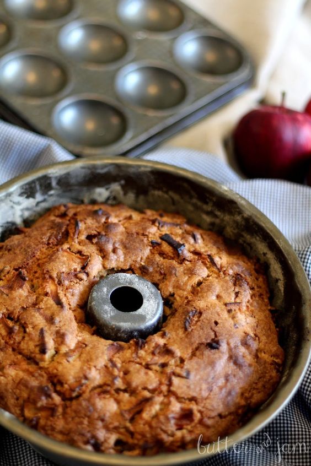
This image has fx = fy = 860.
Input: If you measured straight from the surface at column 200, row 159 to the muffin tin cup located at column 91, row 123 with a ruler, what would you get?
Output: Roughly 12.0 cm in a straight line.
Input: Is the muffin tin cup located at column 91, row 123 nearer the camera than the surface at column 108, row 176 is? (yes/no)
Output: No.
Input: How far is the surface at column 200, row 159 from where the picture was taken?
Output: About 69.4 cm.
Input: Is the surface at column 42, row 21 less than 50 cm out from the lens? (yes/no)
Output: No.
